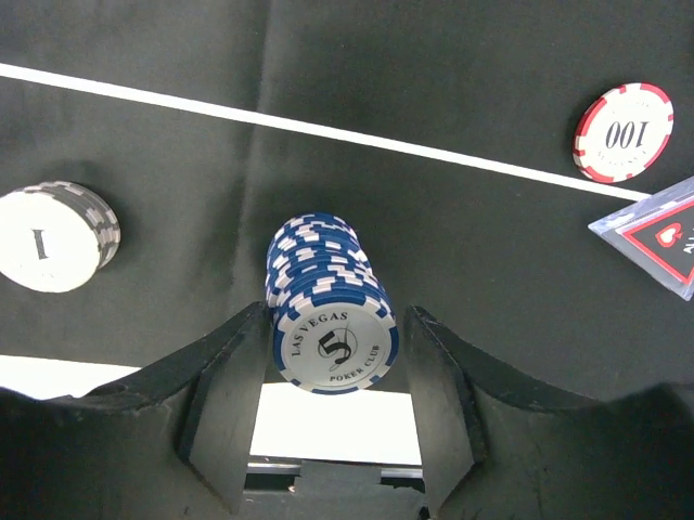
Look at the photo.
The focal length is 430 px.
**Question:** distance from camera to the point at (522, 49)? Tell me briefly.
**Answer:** Somewhere near 0.161 m.

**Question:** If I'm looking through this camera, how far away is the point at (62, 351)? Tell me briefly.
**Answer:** Estimated at 0.202 m.

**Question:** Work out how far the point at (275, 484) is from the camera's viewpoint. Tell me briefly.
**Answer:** The depth is 0.267 m.

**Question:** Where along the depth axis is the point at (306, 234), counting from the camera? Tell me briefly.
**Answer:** It's about 0.160 m away.

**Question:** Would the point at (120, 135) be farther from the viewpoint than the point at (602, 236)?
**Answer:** no

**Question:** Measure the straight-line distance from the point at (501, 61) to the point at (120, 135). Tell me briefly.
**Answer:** Best guess: 0.148 m.

